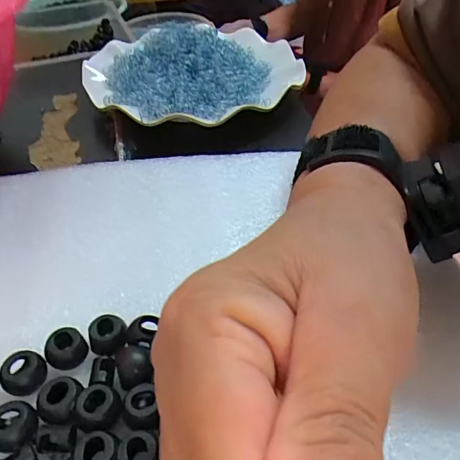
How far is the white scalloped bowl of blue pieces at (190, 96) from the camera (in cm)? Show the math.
Endpoints: (81, 75), (306, 75)
True span ≈ 18.8 cm
Apparent span = 306 - 81 = 225 px
Focal length ≈ 450 px
Distance = focal length · true span / apparent span = 450 · 18.8 / 225 = 37.6 cm
